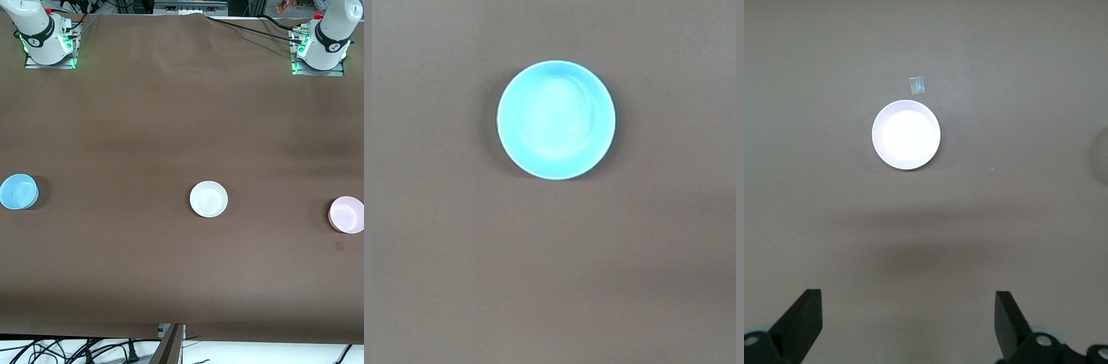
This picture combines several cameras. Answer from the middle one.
width of the blue bowl seen at <556, 120>:
12.4 cm
the blue bowl seen at <556, 120> camera distance:
54.8 cm
